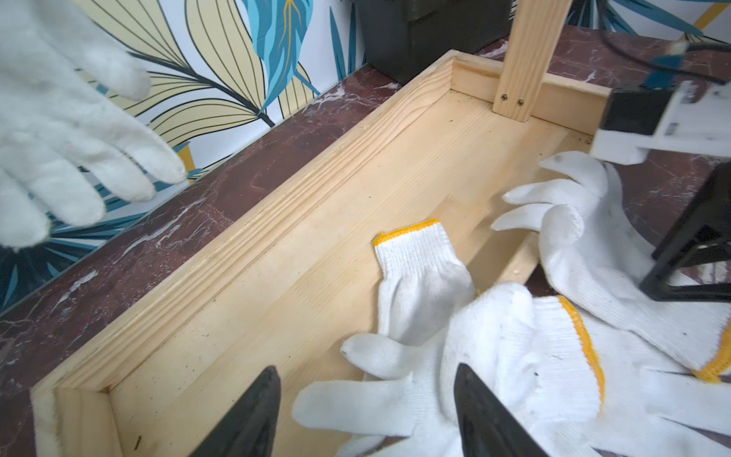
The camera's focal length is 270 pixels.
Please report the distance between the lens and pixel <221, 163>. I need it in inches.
18 in from the camera.

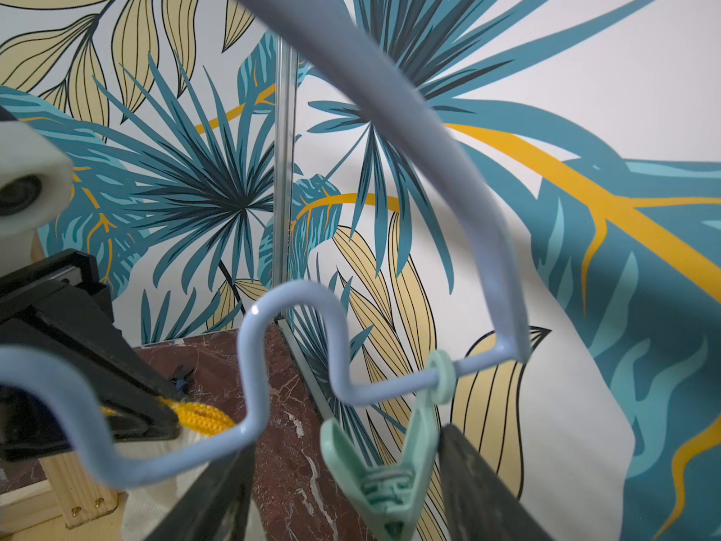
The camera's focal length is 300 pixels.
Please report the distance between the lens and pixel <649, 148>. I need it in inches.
7 in from the camera.

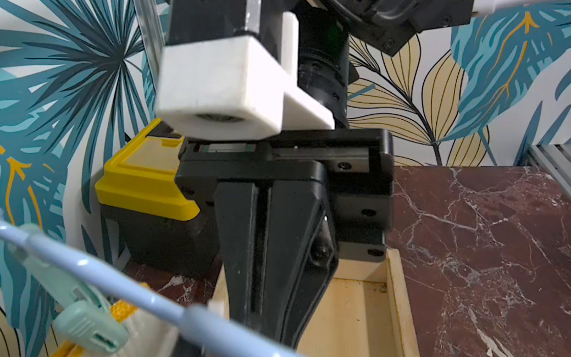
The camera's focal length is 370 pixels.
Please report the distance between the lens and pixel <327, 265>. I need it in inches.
7 in from the camera.

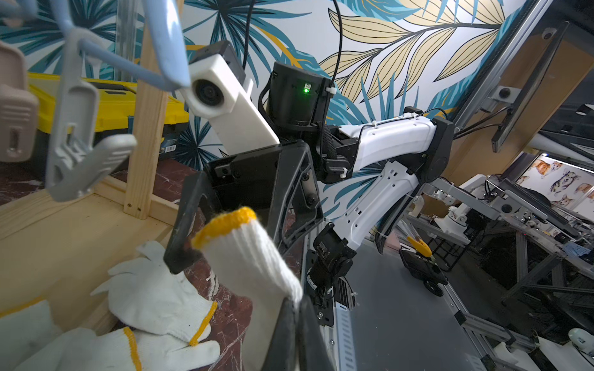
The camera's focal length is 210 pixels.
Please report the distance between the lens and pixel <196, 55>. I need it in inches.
6 in from the camera.

